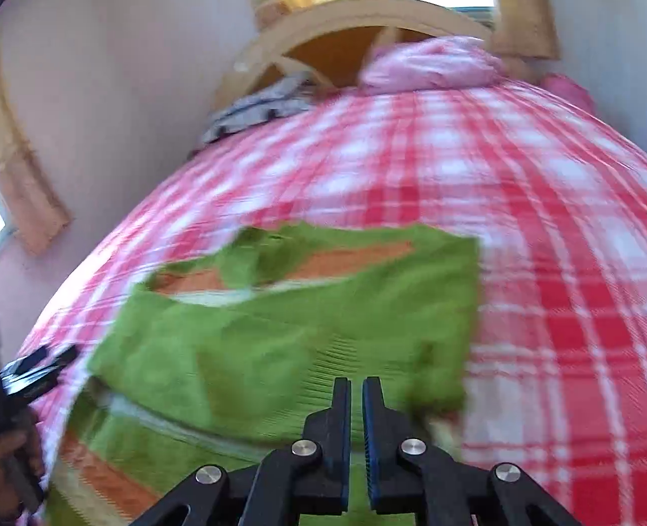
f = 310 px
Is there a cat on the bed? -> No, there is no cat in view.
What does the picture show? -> A black gripper is in front of a green knit garment with orange and pale stripes, lying on a bed with a red and white plaid cover.
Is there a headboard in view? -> Yes, a curved one.
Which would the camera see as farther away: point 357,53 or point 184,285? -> point 357,53
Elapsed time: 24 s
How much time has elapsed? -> 24 seconds
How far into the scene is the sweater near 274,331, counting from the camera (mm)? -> approx. 232 mm
